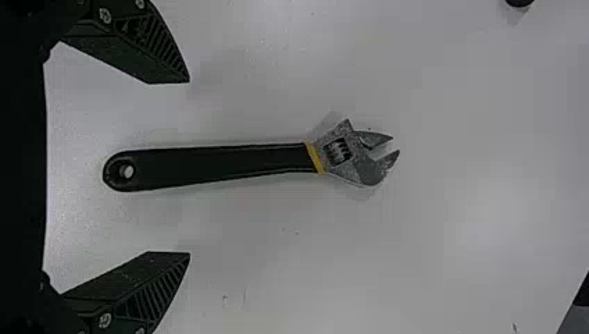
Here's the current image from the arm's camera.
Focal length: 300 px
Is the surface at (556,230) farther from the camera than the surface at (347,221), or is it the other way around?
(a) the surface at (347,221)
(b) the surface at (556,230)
(b)

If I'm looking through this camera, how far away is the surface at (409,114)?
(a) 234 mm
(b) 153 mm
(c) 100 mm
(a)

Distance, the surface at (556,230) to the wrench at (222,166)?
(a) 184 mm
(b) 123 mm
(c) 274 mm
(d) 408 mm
(c)

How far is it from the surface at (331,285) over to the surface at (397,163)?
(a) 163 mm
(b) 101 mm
(b)

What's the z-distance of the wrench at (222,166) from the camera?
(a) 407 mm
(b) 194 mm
(b)

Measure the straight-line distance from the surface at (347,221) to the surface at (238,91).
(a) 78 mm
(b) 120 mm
(b)

